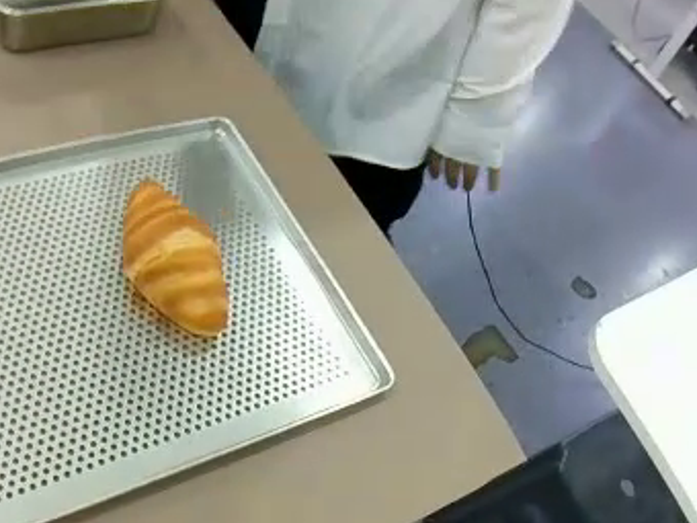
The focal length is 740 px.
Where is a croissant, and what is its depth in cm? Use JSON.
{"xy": [171, 255], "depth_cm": 53.5}
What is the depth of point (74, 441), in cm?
49.0
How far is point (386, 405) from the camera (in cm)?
57.0
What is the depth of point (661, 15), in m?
3.435
